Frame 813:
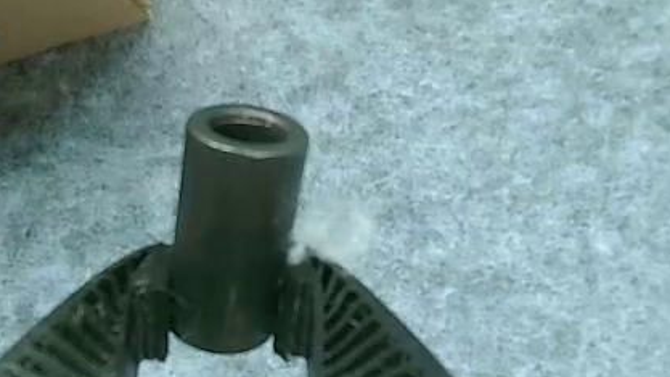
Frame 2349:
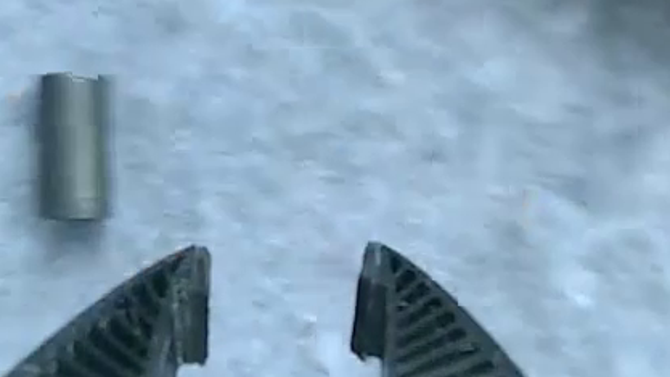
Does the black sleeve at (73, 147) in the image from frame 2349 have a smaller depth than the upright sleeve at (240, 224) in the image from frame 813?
No.
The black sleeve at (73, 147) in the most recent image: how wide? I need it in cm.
About 1.7 cm.
